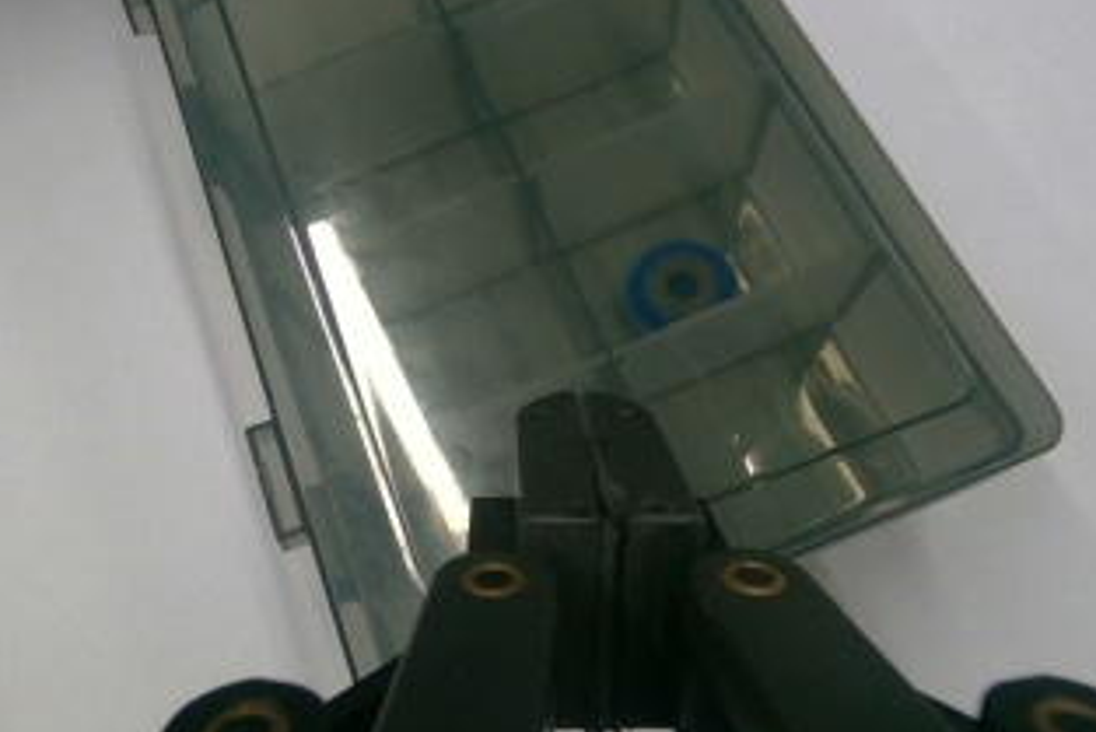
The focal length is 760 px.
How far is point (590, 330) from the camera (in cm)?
20.4
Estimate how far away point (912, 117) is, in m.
0.21
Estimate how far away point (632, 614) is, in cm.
7.8
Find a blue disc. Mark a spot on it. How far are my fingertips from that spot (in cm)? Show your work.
Where the fingertips would meet: pixel (573, 450), depth ≈ 11.2 cm
Blue disc: pixel (681, 274), depth ≈ 19.8 cm
Ahead = object depth − fingertip depth = 19.8 − 11.2 = 8.6 cm
Right of the fingertips ≈ 3.5 cm
Down from the fingertips ≈ -4.1 cm
Straight-line distance = √(ahead² + right² + down²) = √(8.6² + 3.5² + (-4.1)²) = 10.1 cm
